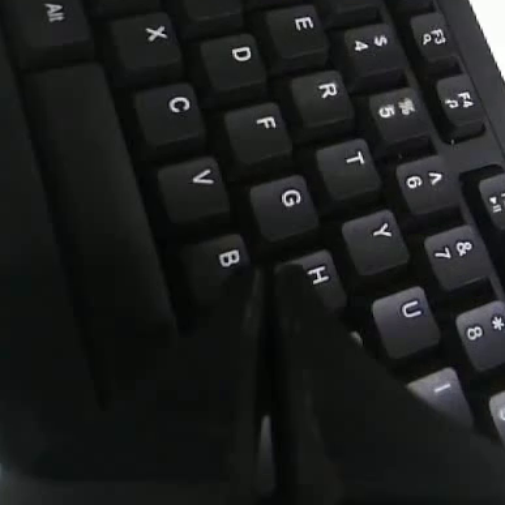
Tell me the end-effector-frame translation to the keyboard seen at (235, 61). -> 7 mm left, 42 mm up, 57 mm forward
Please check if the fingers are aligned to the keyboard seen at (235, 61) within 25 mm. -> no
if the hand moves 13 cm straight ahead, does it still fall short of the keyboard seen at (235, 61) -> no
